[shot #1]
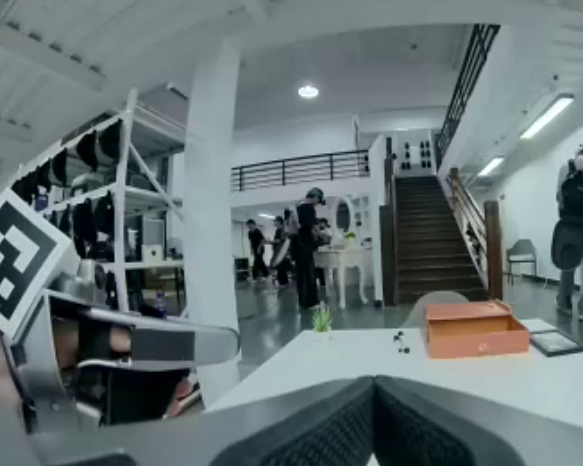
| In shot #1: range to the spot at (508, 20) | 1.24 meters |
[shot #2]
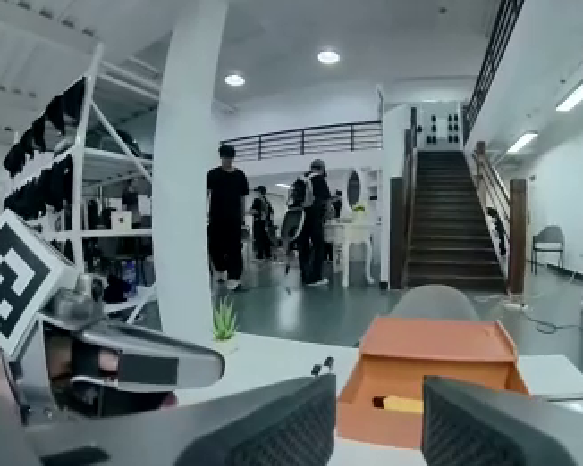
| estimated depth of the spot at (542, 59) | 1.71 meters |
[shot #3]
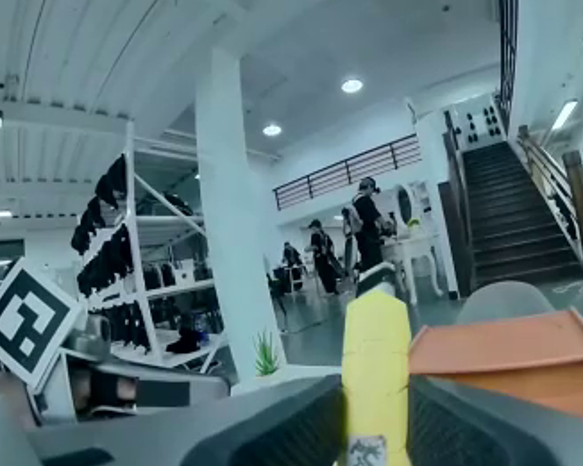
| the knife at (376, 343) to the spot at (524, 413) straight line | 0.06 meters |
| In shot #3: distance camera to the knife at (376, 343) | 0.10 meters |
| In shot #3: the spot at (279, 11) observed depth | 1.62 meters |
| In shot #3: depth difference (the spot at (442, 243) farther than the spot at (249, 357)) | 0.93 meters |
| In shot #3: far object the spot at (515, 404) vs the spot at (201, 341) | the spot at (201, 341) |
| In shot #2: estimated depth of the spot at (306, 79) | 6.41 meters |
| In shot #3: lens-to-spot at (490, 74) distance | 4.64 meters |
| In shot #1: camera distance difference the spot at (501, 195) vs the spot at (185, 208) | 2.23 meters |
